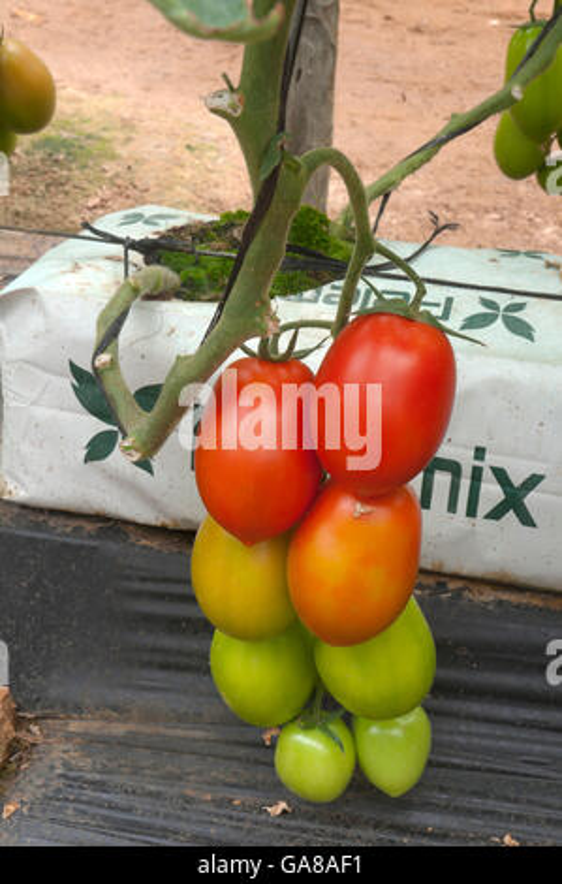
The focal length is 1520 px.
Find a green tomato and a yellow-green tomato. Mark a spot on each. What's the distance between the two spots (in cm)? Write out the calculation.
Green tomato: at (382, 668), depth ≈ 68.0 cm
Yellow-green tomato: at (241, 584), depth ≈ 63.8 cm
Difference across the image ≈ 7.5 cm
Depth difference = 68.0 - 63.8 = 4.2 cm
Total distance = √(difference across the image² + depth difference²) = √(7.5² + 4.2²) = 8.6 cm
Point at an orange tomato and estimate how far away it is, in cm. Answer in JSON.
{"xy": [354, 563], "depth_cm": 59.6}
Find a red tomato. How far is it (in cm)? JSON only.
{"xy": [256, 450], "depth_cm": 58.6}
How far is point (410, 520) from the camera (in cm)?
60.9
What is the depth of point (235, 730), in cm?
86.7
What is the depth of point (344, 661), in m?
0.682
